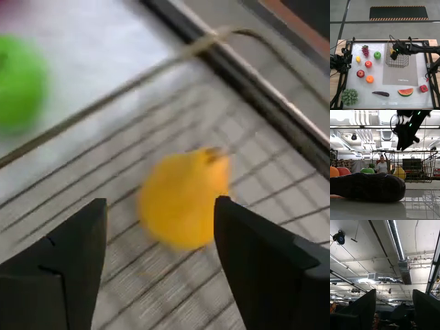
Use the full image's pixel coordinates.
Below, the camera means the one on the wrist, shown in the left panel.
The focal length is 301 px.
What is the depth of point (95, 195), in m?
0.27
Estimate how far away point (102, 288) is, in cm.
24.9
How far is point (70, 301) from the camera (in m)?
0.06
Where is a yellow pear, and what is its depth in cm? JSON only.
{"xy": [182, 197], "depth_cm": 21.6}
